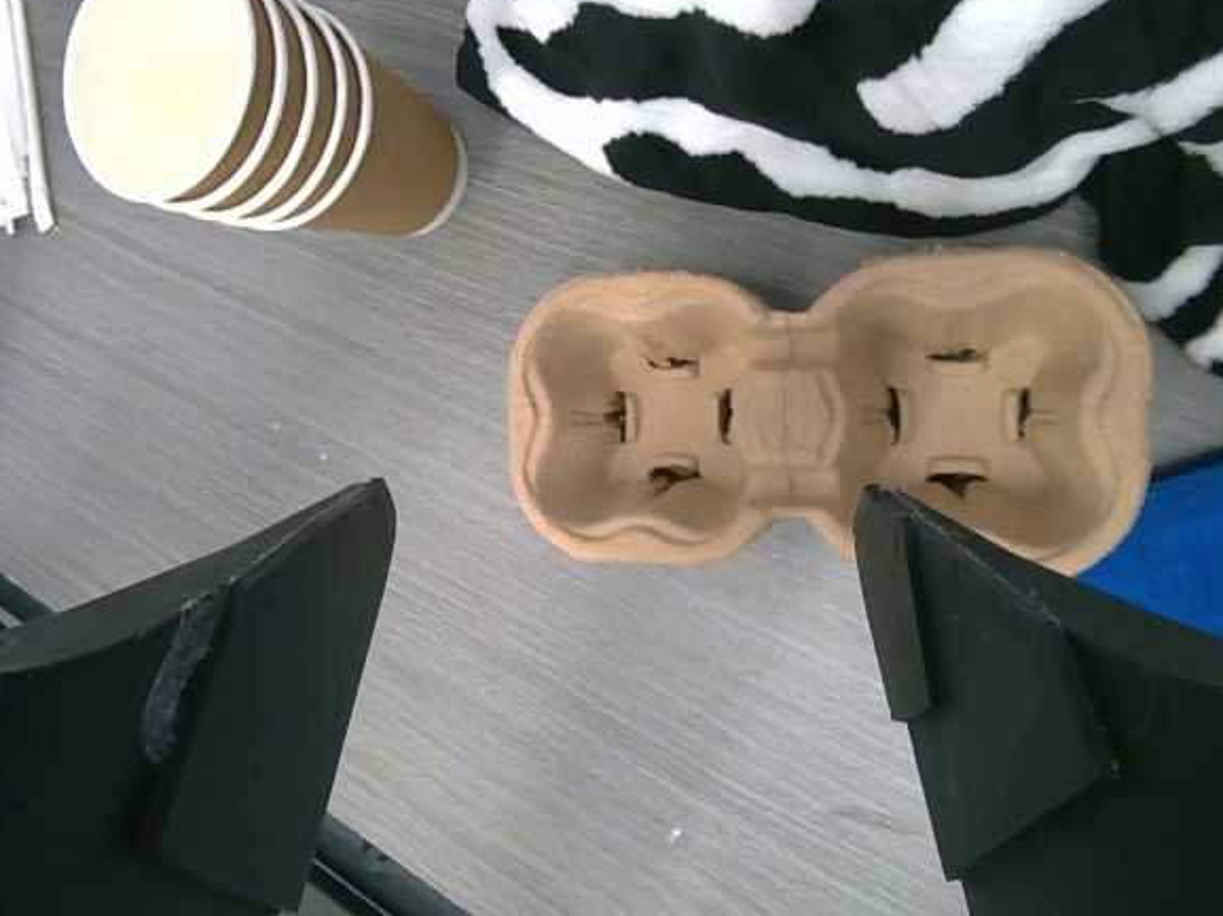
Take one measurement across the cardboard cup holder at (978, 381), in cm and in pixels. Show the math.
True span ~ 21.2 cm
Edge pixels: (510, 411), (1147, 411)
Apparent span = 1147 - 510 = 637 px
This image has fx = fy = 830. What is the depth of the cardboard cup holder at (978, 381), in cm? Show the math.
Depth = focal length * true span / apparent span = 830 * 21.2 / 637 = 27.6 cm
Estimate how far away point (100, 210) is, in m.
0.480
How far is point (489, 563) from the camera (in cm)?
39.6
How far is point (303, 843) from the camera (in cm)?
11.3
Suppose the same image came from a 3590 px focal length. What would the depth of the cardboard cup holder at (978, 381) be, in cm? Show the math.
Depth = focal length * true span / apparent span = 3590 * 21.2 / 637 = 119.5 cm
